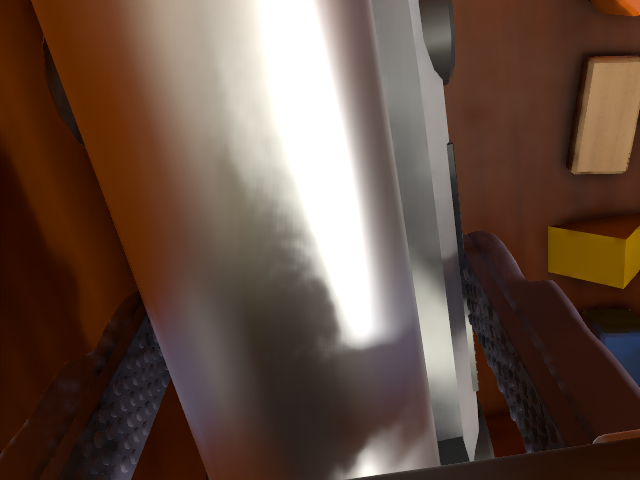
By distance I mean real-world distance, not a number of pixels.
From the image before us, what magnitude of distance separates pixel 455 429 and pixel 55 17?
0.12 meters

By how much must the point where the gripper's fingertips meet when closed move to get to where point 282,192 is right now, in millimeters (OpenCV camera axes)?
(-3, -21, -77)

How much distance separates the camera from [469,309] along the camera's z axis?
13.7 centimetres

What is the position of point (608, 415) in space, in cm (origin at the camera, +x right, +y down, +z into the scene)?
(4.0, 2.5, 8.0)

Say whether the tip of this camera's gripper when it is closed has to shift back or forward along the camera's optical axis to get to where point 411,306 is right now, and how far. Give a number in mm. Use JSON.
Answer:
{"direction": "back", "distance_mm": 53}

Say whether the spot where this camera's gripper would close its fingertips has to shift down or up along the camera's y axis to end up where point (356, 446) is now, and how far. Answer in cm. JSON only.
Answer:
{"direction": "down", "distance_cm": 1.9}

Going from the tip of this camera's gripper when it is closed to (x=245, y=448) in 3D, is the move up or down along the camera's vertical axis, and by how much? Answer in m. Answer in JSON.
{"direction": "down", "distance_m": 0.019}

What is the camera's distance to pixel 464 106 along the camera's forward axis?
0.30m

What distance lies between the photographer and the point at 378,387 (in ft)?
0.30

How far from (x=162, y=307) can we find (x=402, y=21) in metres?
0.07

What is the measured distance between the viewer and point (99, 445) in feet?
0.34

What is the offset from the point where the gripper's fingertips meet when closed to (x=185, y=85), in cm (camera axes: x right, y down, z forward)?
(-1.4, -3.3, -8.4)

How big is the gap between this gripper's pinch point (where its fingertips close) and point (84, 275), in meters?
0.16

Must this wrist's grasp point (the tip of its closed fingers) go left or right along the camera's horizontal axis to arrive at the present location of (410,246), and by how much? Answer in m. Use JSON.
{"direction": "right", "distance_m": 0.022}

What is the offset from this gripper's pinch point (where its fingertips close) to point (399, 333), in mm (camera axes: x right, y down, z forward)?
(15, 1, -57)

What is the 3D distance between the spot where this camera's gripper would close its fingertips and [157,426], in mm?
208

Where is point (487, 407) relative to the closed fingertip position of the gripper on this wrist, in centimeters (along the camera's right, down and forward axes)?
(11.5, 9.9, 23.4)

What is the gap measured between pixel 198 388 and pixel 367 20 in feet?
0.20

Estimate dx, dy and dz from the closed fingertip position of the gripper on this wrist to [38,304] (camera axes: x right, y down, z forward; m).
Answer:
(-0.110, 0.011, 0.075)

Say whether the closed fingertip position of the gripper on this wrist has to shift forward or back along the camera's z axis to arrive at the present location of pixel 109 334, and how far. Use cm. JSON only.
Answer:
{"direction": "back", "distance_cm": 2.0}
